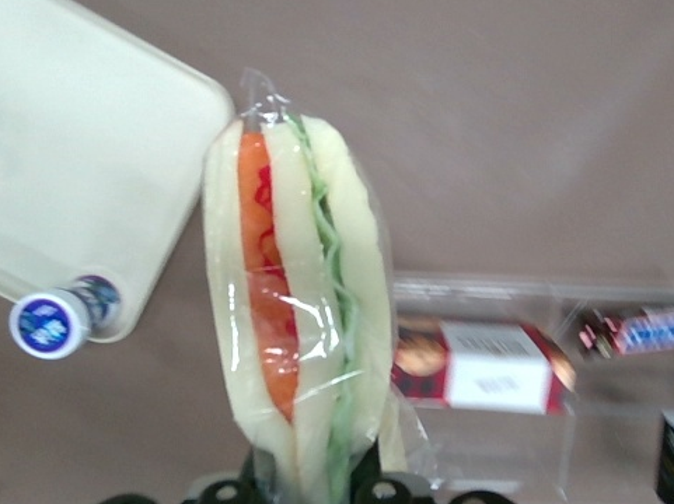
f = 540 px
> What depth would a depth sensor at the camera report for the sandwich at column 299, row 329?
5.1 in
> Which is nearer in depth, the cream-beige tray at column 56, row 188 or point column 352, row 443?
point column 352, row 443
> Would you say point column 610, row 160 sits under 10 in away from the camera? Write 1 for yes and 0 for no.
0
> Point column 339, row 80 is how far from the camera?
18.9 in
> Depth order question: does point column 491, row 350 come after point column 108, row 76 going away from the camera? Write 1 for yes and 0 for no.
0
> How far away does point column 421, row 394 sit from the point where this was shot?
16.0 in
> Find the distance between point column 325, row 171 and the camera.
5.6 in
